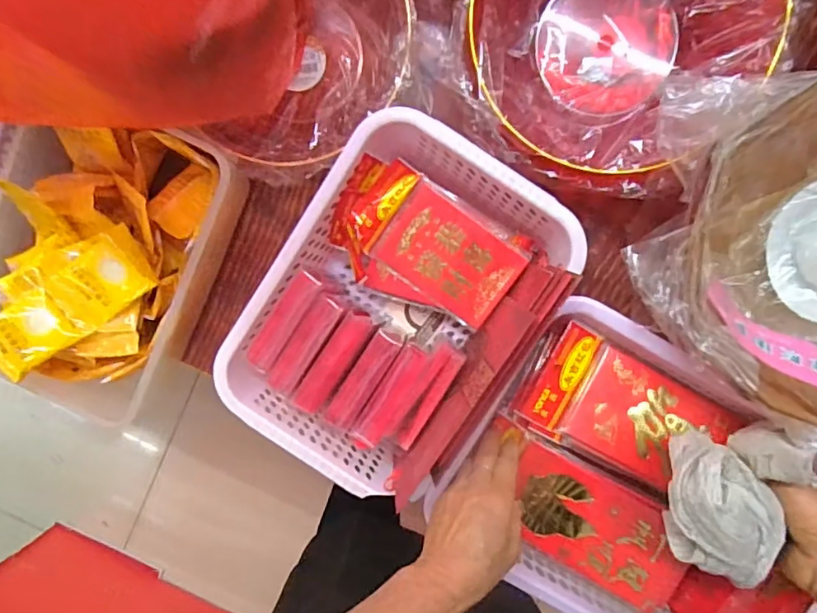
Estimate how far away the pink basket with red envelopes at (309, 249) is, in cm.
49.4
